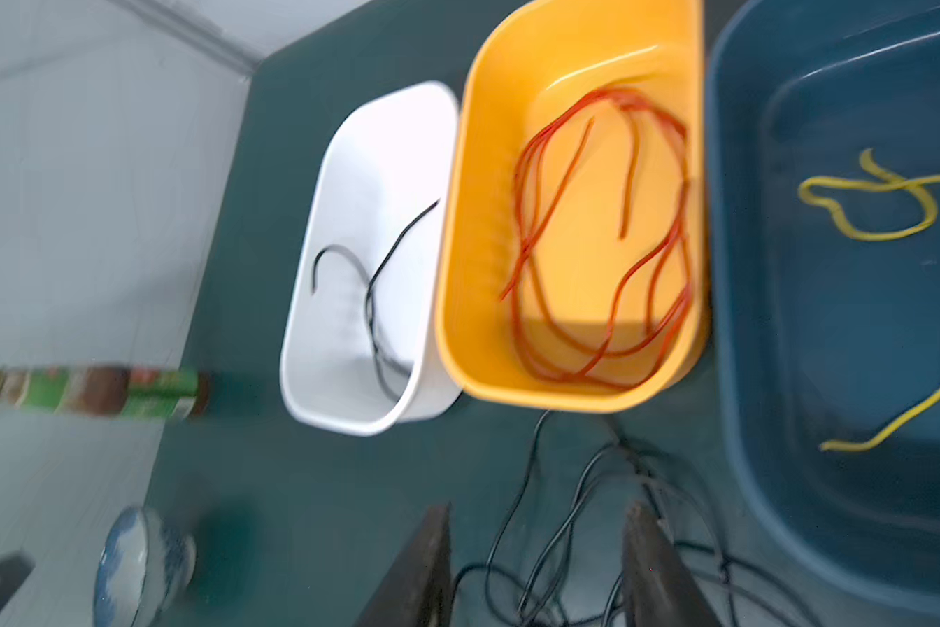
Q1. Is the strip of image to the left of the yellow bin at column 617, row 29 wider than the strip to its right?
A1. yes

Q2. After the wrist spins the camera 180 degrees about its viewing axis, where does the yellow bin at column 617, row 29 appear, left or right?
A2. left

